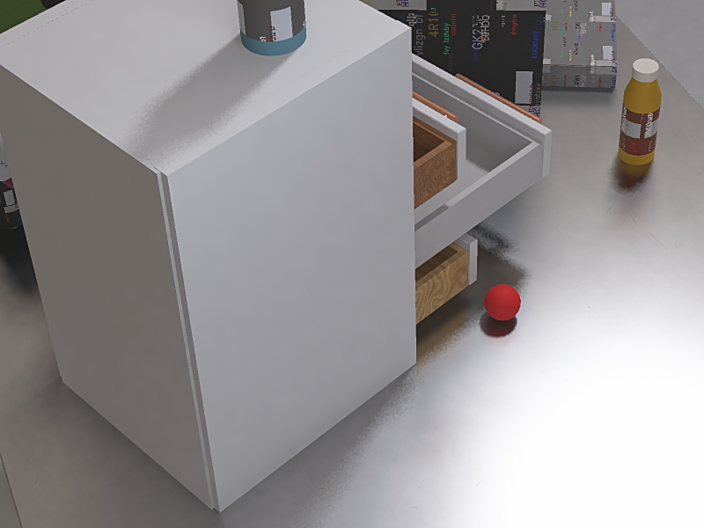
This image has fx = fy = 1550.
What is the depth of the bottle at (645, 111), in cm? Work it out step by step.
Real span ≈ 4.3 cm
Endpoints: (622, 109), (658, 113)
Span in pixels = sqrt((658 - 622)^2 + (113 - 109)^2) = 36 px
Distance from the camera = focal length * real span / span in pixels = 1550 * 4.3 / 36 = 185.1 cm
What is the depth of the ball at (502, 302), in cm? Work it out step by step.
Real span ≈ 3.8 cm
Endpoints: (502, 284), (502, 319)
Span in pixels = 319 - 284 = 35 px
Distance from the camera = focal length * real span / span in pixels = 1550 * 3.8 / 35 = 168.3 cm
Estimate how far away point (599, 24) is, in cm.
205.1
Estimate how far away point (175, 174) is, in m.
1.238
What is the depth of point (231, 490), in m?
1.524
